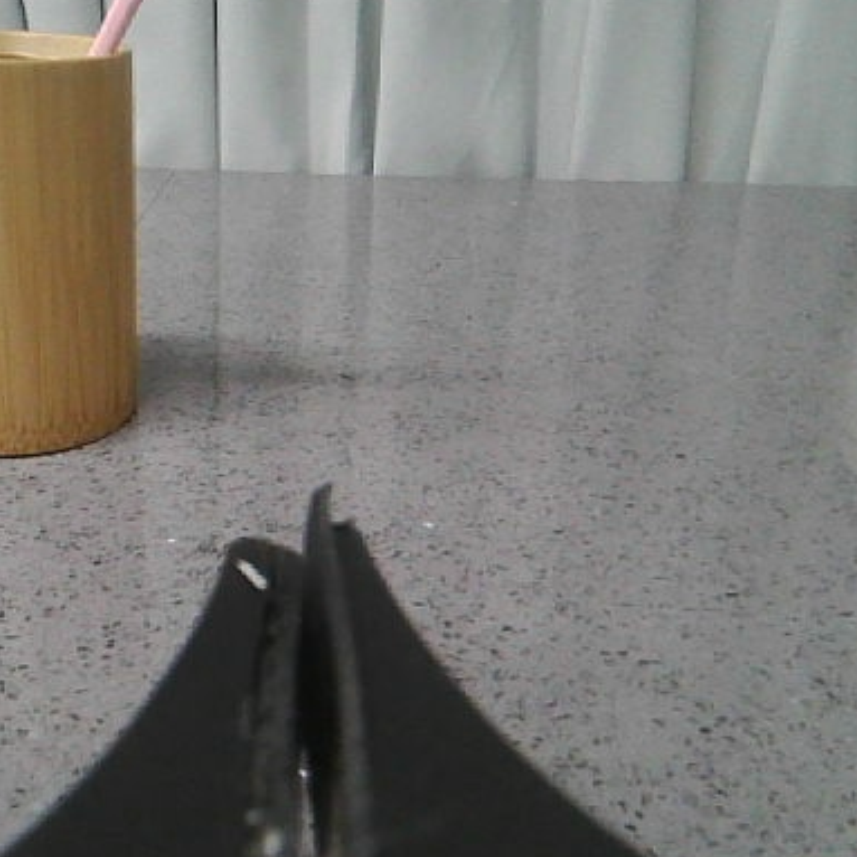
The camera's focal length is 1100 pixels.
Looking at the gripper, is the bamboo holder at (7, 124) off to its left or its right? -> Easy: left.
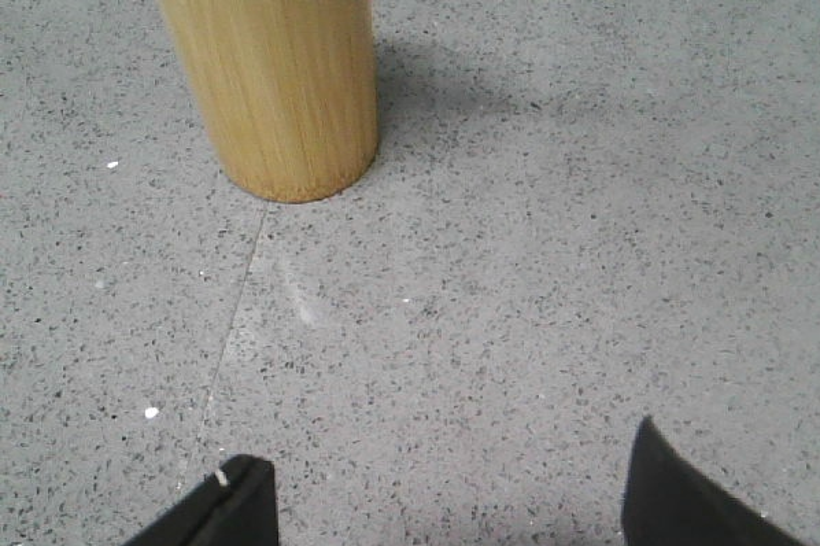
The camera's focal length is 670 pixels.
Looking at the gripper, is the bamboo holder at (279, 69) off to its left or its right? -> Easy: left.
